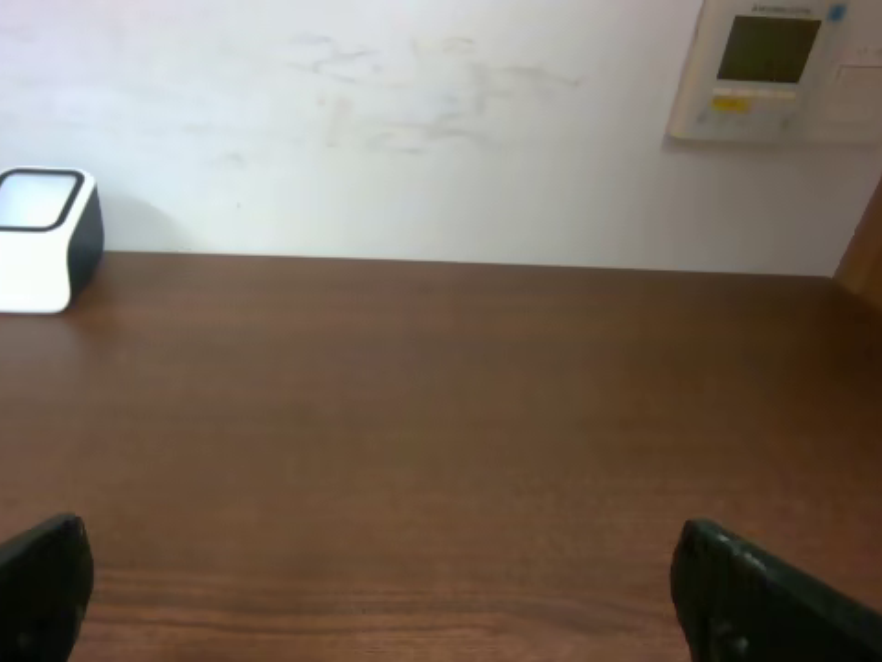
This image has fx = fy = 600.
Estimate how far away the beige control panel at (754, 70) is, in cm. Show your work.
Actual size ≈ 13.9 cm
Opposite edges: (686, 70), (827, 70)
Apparent size = 827 − 686 = 141 px
Distance from the camera = focal length × actual size ÷ apparent size = 600 × 13.9 ÷ 141 = 59.1 cm
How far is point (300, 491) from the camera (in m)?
0.34
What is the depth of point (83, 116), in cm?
55.2
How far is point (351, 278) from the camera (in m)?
0.59
